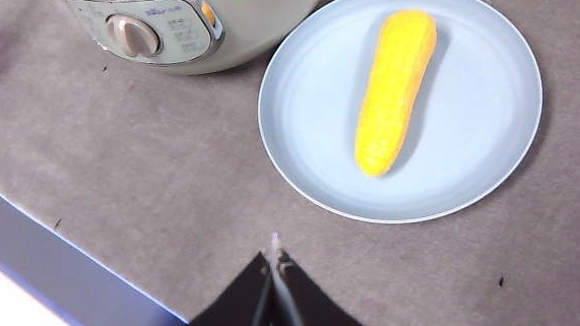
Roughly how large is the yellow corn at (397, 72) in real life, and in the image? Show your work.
Physical span ~ 13.0 cm
Opposite edges: (368, 174), (415, 10)
Apparent span = sqrt((415 - 368)**2 + (174 - 10)**2) = 171 px
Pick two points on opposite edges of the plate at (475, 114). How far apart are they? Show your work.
Physical span ~ 19.8 cm
Opposite edges: (258, 103), (541, 103)
Apparent span = 541 - 258 = 283 px
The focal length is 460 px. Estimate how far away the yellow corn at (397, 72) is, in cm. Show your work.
Distance from the camera = focal length * physical span / apparent span = 460 * 13.0 / 171 = 35.0 cm
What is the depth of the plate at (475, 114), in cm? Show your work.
Distance from the camera = focal length * physical span / apparent span = 460 * 19.8 / 283 = 32.2 cm
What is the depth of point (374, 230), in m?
0.32
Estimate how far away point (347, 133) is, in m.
0.35
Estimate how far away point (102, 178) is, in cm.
39.9
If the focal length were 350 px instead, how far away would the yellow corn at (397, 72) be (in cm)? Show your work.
Distance from the camera = focal length * physical span / apparent span = 350 * 13.0 / 171 = 26.6 cm
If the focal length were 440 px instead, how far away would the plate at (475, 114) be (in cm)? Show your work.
Distance from the camera = focal length * physical span / apparent span = 440 * 19.8 / 283 = 30.8 cm
